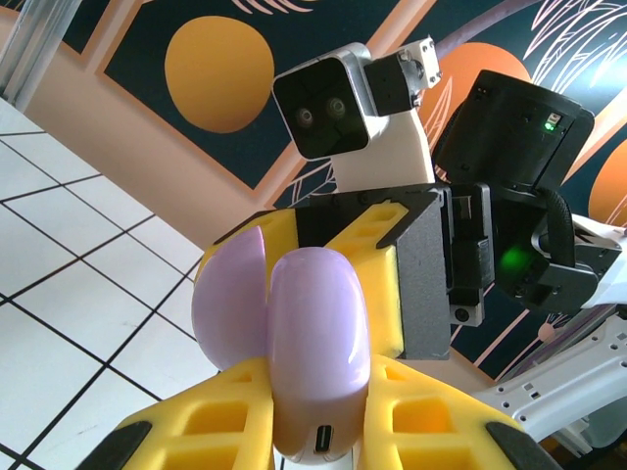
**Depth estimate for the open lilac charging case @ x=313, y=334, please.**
7.2 centimetres

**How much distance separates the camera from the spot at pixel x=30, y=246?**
39.5 centimetres

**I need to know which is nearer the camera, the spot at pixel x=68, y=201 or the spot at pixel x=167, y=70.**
the spot at pixel x=68, y=201

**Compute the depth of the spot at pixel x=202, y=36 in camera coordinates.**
60.3 centimetres

